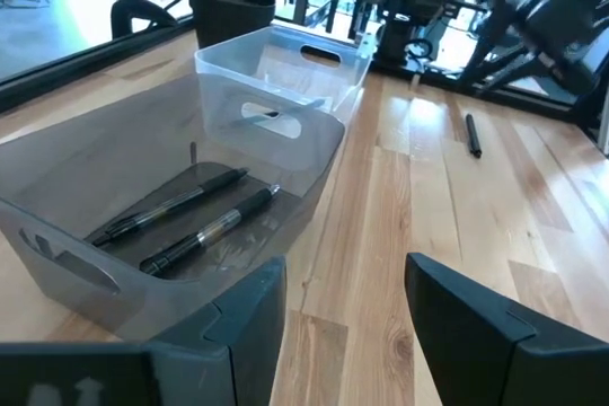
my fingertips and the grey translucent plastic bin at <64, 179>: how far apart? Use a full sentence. From the end effector fingertips to the grey translucent plastic bin at <64, 179> it is 7.9 in.
